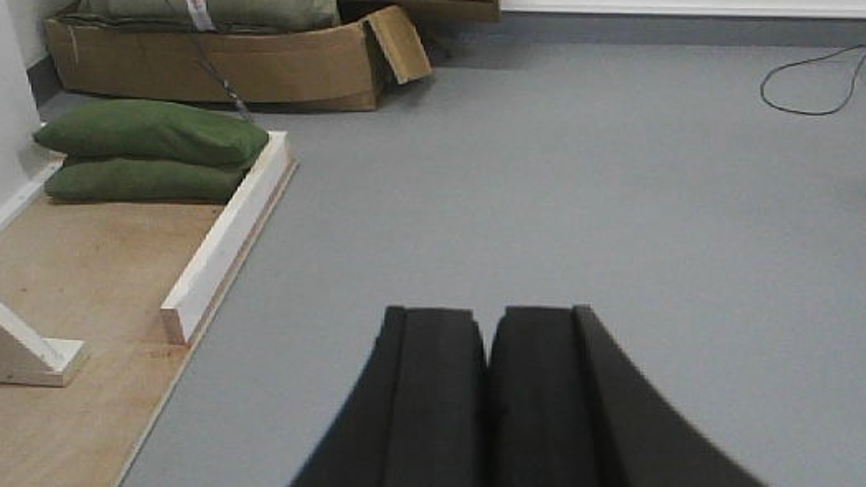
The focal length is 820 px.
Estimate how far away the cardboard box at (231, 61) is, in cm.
225.2
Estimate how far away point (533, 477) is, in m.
0.10
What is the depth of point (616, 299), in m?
1.56
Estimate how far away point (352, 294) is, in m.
1.57
